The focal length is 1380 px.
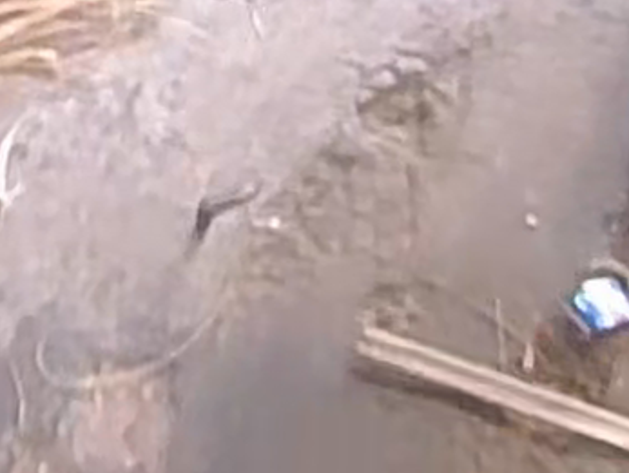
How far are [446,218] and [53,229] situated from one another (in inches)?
18.79

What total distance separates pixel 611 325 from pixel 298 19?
2.031ft

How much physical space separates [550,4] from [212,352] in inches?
27.85

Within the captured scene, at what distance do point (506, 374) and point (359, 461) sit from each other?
203 millimetres

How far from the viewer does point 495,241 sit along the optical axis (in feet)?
5.45

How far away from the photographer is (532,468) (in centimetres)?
150.2

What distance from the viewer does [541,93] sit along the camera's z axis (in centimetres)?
179.1

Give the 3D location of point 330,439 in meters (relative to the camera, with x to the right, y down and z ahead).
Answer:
(0.018, 0.222, 1.516)

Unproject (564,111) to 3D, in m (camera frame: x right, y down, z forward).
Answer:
(0.321, -0.161, 1.762)

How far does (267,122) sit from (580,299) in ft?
1.54

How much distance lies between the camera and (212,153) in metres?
1.76

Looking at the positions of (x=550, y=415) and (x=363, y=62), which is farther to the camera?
(x=363, y=62)

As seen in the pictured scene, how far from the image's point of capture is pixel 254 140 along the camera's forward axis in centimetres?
176.9

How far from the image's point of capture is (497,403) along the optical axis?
5.076ft

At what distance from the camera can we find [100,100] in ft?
5.91

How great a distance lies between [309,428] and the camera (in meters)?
1.52

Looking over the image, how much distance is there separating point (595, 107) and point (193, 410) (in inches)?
25.61

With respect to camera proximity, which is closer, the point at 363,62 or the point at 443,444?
the point at 443,444

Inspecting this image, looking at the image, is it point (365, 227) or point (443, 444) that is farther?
point (365, 227)

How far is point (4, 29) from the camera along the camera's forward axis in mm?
1827

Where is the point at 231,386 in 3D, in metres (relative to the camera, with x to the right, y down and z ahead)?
(-0.093, 0.168, 1.549)
